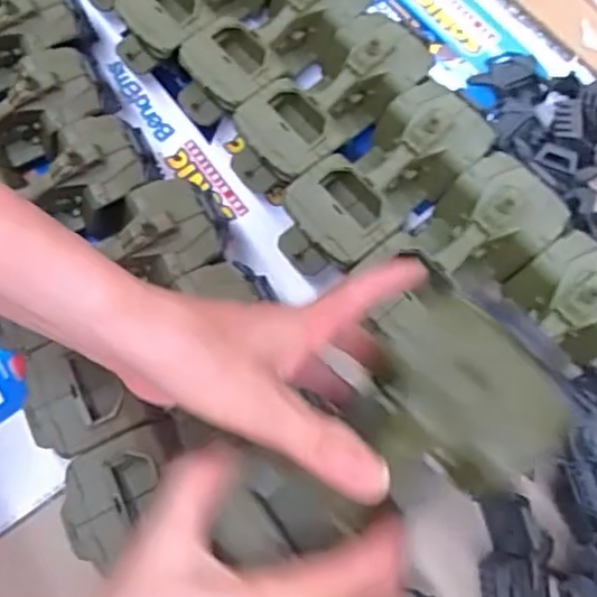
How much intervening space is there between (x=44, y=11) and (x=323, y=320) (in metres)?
0.41

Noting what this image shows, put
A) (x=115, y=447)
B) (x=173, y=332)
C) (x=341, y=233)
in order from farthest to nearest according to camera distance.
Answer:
(x=341, y=233) → (x=115, y=447) → (x=173, y=332)

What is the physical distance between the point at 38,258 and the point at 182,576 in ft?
0.47

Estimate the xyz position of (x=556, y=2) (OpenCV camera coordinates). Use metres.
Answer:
(0.239, -0.277, 0.640)

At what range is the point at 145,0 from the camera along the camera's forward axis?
0.56 meters

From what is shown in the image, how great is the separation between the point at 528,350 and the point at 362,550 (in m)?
0.11

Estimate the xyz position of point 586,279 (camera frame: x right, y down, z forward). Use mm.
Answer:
(194, -17, 505)

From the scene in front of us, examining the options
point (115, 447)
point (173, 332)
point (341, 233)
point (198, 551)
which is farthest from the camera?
point (341, 233)

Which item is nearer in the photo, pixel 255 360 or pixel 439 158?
pixel 255 360

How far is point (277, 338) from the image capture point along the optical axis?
30.4cm

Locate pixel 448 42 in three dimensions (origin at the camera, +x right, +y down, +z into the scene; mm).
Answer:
(139, -241, 637)

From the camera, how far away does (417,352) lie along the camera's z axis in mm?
336

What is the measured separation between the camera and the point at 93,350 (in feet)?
0.97

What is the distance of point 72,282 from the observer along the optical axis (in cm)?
28.4

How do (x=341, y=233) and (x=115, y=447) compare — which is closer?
(x=115, y=447)

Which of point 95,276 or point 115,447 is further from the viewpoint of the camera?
point 115,447

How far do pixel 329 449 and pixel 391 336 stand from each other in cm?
7.5

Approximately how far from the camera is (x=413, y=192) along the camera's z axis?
0.57m

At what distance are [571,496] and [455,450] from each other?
205mm

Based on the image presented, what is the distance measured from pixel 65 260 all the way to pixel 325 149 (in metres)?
0.30

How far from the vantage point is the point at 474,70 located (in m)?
0.63

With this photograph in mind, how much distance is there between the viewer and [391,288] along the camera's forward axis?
343mm

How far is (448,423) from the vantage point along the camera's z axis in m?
0.33
